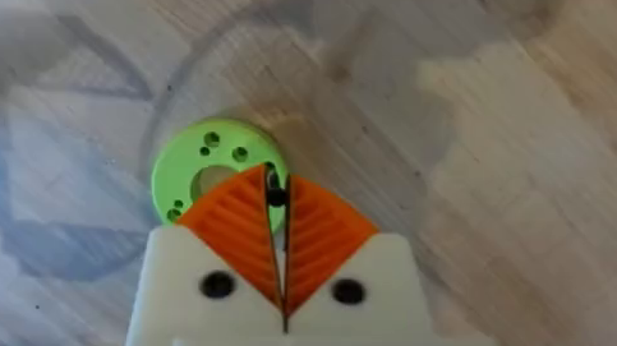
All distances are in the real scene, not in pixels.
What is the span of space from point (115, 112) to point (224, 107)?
7.1 cm

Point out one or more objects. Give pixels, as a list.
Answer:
- screw (272, 192)

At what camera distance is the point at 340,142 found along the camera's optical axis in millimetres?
300

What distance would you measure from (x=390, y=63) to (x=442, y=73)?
32 mm

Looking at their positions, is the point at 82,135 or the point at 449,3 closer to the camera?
the point at 449,3

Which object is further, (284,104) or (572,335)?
(572,335)

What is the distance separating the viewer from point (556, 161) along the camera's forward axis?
30.5cm

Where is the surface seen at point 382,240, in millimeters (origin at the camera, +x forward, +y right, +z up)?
(159, 25, -23)

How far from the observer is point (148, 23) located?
27.4cm

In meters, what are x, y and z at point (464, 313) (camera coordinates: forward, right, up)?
(0.342, 0.110, -0.100)

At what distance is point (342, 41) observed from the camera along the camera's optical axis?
279 millimetres

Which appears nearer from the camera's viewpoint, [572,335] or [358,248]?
[358,248]

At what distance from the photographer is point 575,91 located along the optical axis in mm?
291

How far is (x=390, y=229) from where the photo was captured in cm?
32.0

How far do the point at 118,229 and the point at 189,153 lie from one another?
0.088 meters

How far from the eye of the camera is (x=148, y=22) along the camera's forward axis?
274 mm

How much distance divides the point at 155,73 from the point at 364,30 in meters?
0.130

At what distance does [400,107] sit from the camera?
0.961 ft
